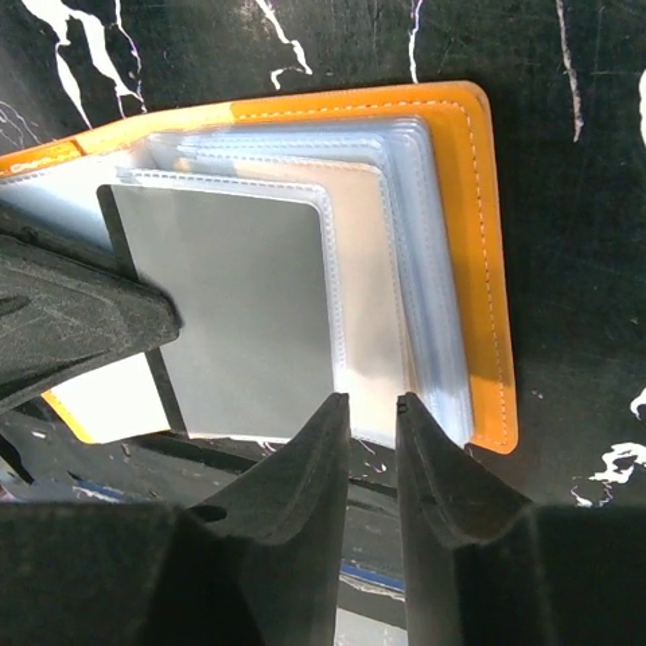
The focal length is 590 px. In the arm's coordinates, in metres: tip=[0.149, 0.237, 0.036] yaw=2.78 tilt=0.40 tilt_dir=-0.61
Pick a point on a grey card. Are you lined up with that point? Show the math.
Grey card: at (220, 248)
Where the gripper would land: (382, 380)
Gap right in the picture: about -0.042 m
Gap up in the picture: about 0.033 m
Picture right, in the arm's axes = (cos(yaw), sin(yaw)) = (cos(2.78), sin(2.78)) = (-0.935, 0.354)
Picture up, in the arm's axes = (-sin(yaw), cos(yaw)) = (-0.354, -0.935)
Move = gap right * picture right + gap up * picture up = -0.042 * (-0.935, 0.354) + 0.033 * (-0.354, -0.935) = (0.028, -0.046) m
New position = tip + move = (0.149, 0.237) + (0.028, -0.046) = (0.177, 0.191) m
Distance to move = sqrt(0.028^2 + (-0.046)^2) = 0.054 m
Lined up (within 0.02 m)? 0.054 >= 0.02, so no
